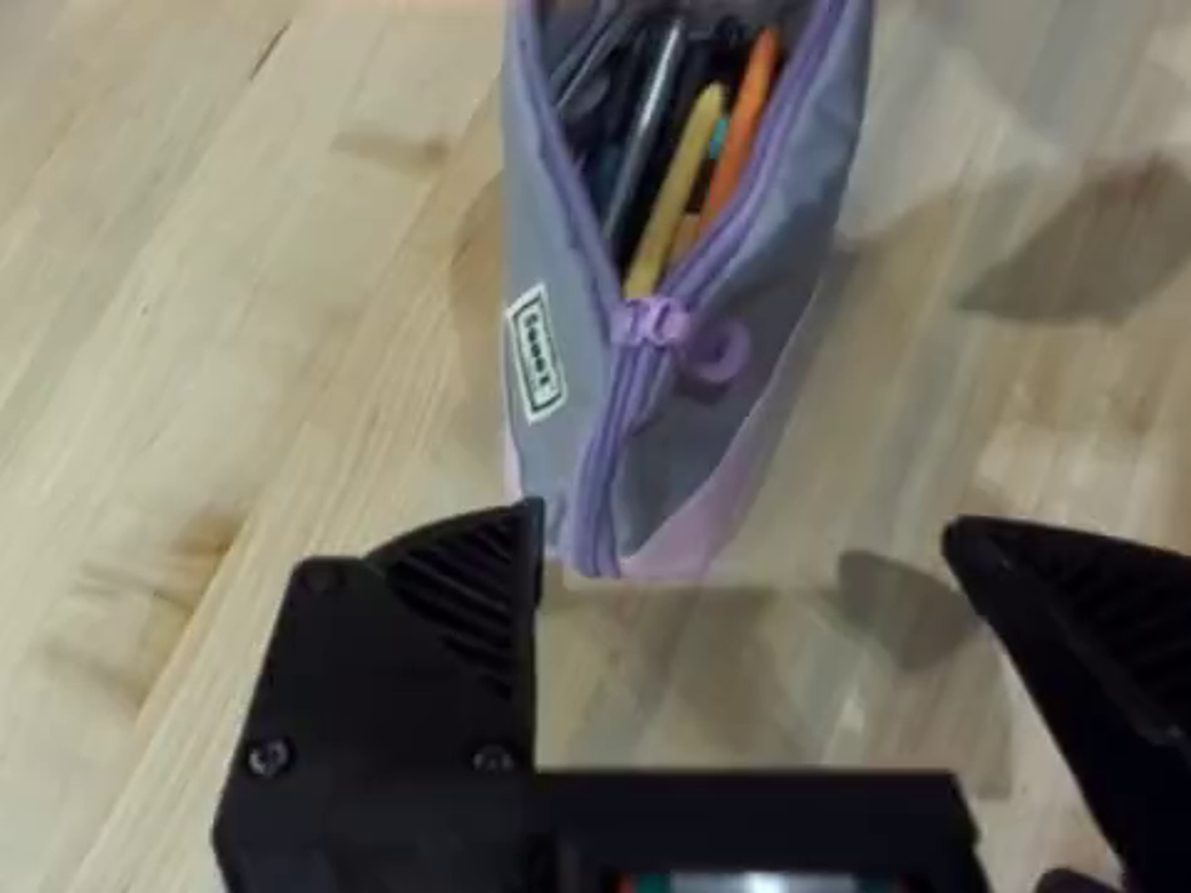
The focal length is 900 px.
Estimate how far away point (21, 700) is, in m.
0.313
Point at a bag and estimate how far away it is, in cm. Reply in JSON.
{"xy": [646, 413], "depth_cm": 24.5}
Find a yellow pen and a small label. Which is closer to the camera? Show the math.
Yellow pen: at (668, 207), depth ≈ 31.1 cm
Small label: at (542, 383), depth ≈ 27.8 cm
Depths: 27.8 < 31.1
Closer: small label
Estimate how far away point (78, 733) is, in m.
0.309
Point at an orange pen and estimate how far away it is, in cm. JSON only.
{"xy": [762, 58], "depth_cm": 33.3}
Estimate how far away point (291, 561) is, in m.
0.320
